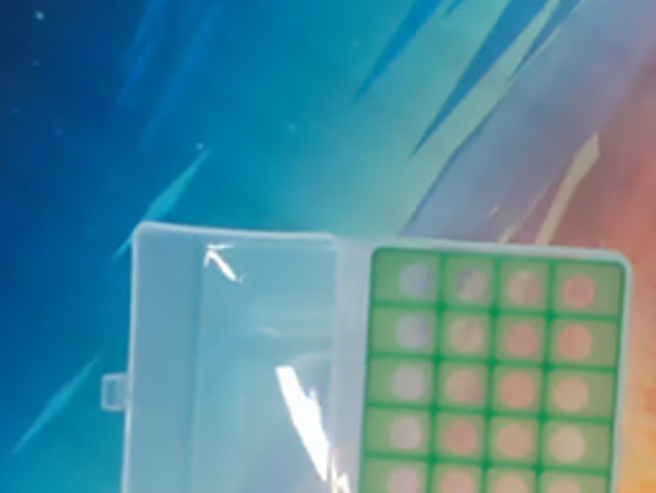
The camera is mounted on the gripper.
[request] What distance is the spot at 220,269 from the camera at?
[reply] That's 0.524 m.
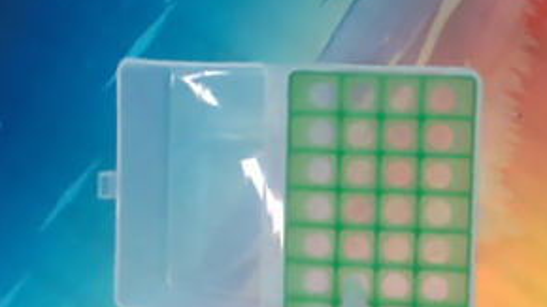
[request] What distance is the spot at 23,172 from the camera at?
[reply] That's 0.540 m.
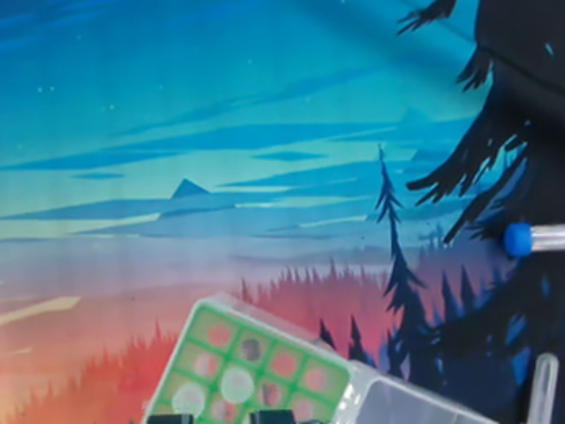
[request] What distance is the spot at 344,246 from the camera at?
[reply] That's 0.506 m.
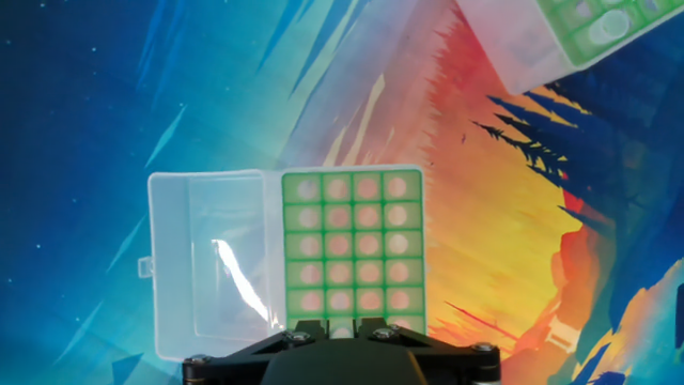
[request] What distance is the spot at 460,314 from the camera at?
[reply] That's 0.425 m.
